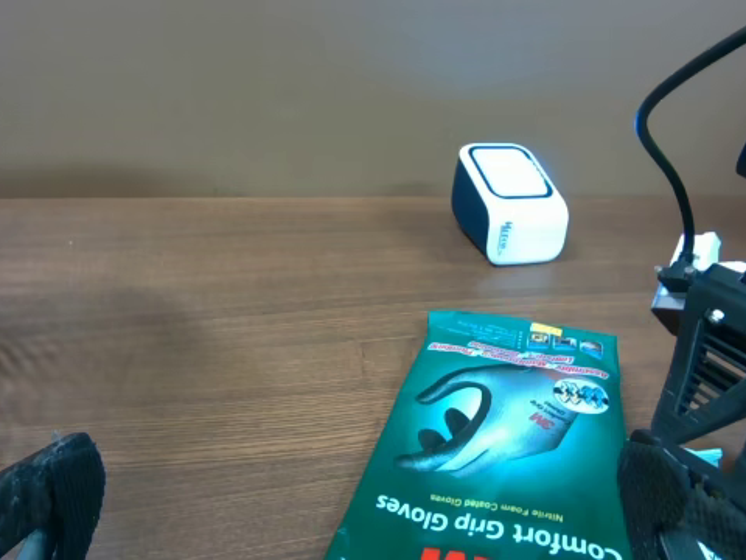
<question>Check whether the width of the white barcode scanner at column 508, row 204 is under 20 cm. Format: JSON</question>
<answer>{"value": true}</answer>
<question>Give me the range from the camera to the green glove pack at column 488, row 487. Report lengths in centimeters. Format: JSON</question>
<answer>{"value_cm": 25.6}</answer>
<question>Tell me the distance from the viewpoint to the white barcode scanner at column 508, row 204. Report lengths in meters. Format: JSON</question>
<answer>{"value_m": 0.479}</answer>
